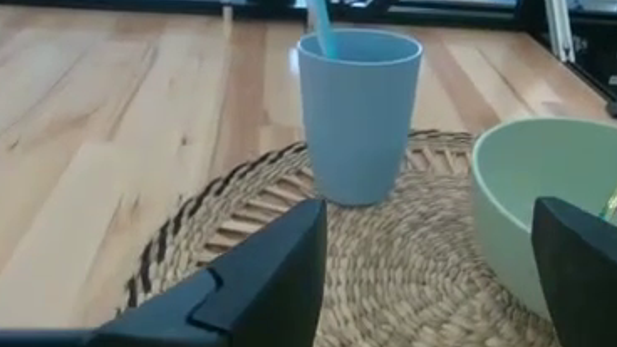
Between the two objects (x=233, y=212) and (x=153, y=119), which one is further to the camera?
(x=153, y=119)

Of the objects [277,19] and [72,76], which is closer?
[72,76]

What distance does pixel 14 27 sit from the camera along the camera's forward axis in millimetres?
636

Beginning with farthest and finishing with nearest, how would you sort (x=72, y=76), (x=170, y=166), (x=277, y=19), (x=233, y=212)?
(x=277, y=19), (x=72, y=76), (x=170, y=166), (x=233, y=212)

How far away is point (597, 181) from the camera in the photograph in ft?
1.058

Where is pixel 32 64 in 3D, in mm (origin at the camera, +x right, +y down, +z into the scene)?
(-262, -106, 553)

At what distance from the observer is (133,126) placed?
45.7cm

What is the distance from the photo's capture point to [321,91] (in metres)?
0.323

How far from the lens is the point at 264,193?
379 millimetres

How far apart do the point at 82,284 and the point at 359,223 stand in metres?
0.159

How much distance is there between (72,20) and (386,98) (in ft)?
1.628

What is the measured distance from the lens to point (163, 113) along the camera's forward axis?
479mm

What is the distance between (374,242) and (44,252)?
18.8 cm

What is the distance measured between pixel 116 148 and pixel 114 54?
0.196 m

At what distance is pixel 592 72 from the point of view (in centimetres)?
76.5

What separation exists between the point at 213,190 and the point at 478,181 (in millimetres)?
188

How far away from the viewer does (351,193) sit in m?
0.360

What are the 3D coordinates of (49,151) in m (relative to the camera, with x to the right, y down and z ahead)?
(-0.185, -0.017, 0.421)

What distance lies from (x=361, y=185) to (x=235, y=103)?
7.48 inches

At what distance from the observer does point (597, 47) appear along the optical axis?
0.746 meters

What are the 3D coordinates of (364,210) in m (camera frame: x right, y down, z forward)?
(0.038, 0.024, 0.364)

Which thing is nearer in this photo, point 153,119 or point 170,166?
point 170,166

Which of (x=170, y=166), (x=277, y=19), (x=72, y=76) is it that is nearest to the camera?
(x=170, y=166)
